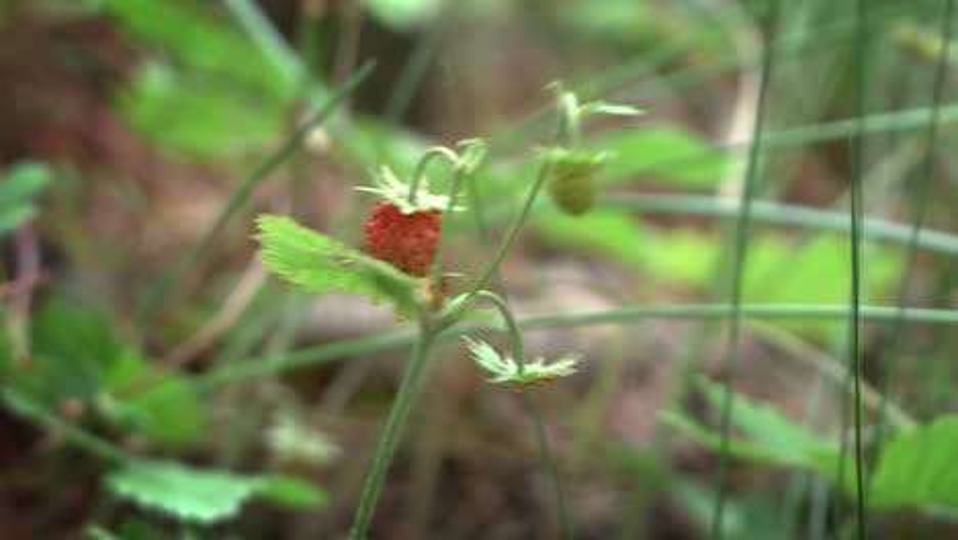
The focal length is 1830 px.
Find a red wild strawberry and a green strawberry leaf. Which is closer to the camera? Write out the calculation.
Red wild strawberry: pixel (404, 238), depth ≈ 26.0 cm
Green strawberry leaf: pixel (203, 489), depth ≈ 32.8 cm
Depths: 26.0 < 32.8
Closer to the camera: red wild strawberry
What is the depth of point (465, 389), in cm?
47.6
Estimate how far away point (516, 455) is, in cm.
45.9
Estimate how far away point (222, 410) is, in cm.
42.4
